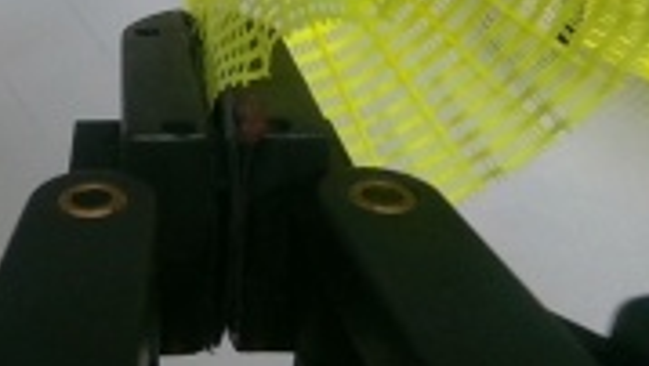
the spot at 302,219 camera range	3.4 inches
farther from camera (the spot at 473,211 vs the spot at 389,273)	The spot at 473,211
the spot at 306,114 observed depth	3.7 inches
